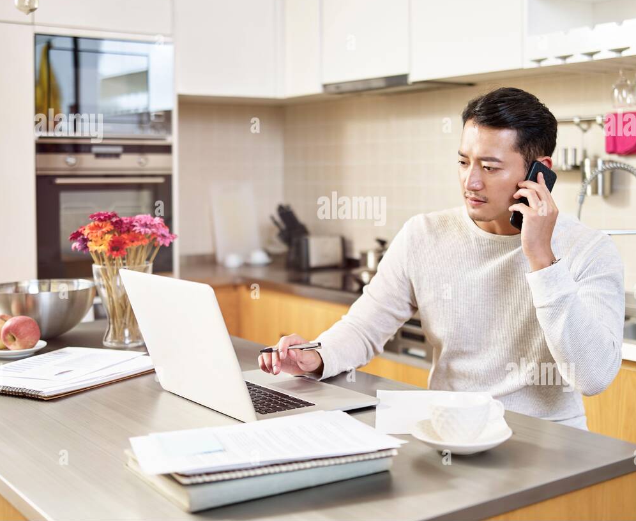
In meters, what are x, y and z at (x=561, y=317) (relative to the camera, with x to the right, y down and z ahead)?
(0.45, 0.11, 1.59)

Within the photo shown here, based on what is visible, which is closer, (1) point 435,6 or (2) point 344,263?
(1) point 435,6

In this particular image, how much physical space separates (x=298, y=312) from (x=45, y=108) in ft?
4.28

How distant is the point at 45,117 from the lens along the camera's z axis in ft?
11.2

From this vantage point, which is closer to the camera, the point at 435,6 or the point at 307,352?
the point at 307,352

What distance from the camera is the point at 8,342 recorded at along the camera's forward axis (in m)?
2.04

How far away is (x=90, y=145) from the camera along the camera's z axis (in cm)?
353

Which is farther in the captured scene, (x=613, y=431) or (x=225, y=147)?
(x=225, y=147)

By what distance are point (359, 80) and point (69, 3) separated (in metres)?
1.20

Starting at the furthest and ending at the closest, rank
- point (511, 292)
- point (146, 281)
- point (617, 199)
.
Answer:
point (617, 199) → point (511, 292) → point (146, 281)

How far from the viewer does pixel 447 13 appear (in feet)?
10.1

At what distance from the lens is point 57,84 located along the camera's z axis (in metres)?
3.43

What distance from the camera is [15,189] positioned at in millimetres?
3375

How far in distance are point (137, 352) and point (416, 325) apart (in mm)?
1273

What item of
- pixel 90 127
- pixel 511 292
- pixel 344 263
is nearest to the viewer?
pixel 511 292

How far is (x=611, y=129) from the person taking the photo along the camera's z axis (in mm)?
2861

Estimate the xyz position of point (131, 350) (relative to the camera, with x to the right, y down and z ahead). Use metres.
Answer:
(-0.46, 0.22, 2.14)

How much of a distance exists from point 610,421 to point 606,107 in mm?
1134

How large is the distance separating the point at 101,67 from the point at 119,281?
1649 mm

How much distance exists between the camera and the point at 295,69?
401cm

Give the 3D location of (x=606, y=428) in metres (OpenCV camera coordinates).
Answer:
(0.81, 0.47, 2.40)

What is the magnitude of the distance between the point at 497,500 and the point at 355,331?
2.81 feet

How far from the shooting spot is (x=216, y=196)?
4.45 meters
